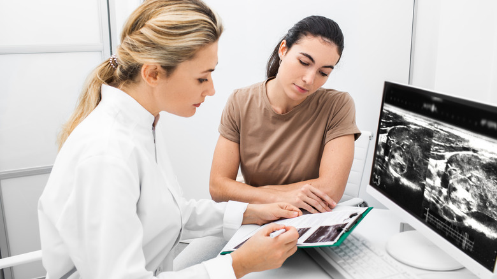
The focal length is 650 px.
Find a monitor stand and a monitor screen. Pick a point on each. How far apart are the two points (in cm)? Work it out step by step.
Monitor stand: at (420, 252), depth: about 147.4 cm
Monitor screen: at (441, 165), depth: about 138.2 cm
Offset across the image: about 20.3 cm
Depth offset = 147.4 - 138.2 = 9.2 cm
Total distance = sqrt(offset across the image^2 + depth offset^2) = sqrt(20.3^2 + 9.2^2) = 22.3 cm
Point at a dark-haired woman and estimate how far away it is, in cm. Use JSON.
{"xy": [290, 127], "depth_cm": 192.6}
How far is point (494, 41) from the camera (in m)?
2.156
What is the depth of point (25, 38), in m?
2.483
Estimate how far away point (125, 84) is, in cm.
142.8
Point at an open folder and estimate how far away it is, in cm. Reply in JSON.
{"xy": [310, 228], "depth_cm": 149.7}
